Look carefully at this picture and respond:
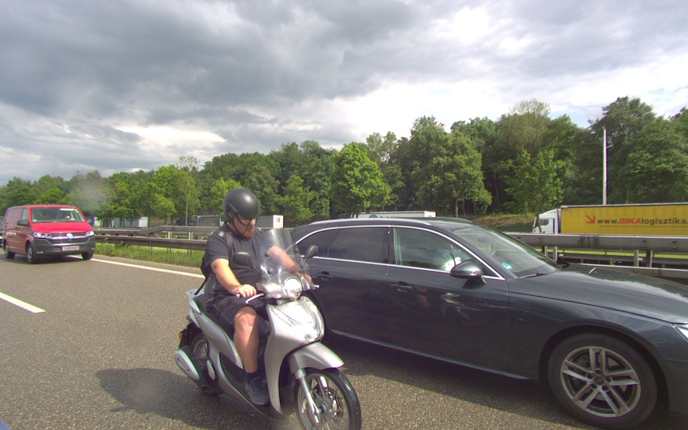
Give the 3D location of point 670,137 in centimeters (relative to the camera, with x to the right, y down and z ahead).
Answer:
(3299, -765, 4424)

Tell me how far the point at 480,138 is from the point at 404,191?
48.9ft

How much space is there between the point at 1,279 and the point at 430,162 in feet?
188

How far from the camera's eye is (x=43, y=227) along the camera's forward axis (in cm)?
1319

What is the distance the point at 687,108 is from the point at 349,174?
50807 millimetres

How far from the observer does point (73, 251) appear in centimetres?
1350

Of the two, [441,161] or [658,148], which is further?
[441,161]

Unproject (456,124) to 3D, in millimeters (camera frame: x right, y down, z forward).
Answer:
(19187, -14998, 72624)

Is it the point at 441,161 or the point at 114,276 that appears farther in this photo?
the point at 441,161

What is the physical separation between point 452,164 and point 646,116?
860 inches

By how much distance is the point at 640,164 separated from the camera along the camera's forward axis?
4467cm

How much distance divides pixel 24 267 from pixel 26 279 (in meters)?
3.09

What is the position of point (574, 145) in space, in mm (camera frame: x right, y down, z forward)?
(31644, -9220, 59243)

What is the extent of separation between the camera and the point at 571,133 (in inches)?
2286

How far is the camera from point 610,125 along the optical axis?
166ft

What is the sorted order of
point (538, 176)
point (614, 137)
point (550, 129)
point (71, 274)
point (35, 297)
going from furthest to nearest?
point (550, 129) > point (614, 137) > point (538, 176) > point (71, 274) > point (35, 297)

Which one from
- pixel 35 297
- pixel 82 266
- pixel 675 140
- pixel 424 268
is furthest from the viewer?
pixel 675 140

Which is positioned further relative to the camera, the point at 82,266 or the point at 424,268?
the point at 82,266

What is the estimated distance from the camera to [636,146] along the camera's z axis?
4628cm

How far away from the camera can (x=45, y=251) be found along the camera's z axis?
12885 millimetres

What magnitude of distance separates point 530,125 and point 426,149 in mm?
18885

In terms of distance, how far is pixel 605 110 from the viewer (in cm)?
5208

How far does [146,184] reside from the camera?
73090mm
